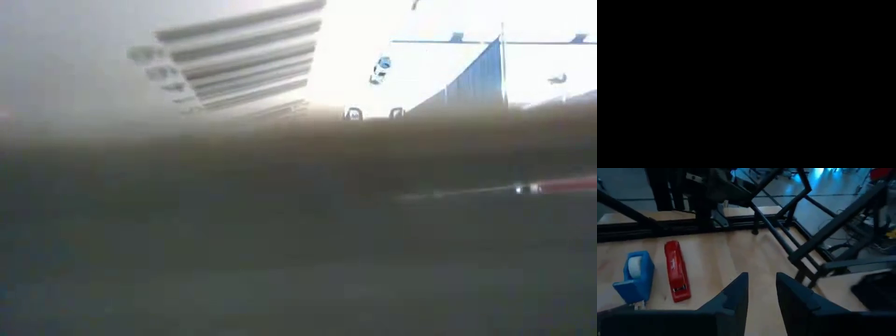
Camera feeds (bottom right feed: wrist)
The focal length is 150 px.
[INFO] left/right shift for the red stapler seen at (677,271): 16.9 cm to the left
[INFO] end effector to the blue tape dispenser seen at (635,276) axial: 18.5 cm
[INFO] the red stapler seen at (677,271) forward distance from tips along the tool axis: 20.8 cm
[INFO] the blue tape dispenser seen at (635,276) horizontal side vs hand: left
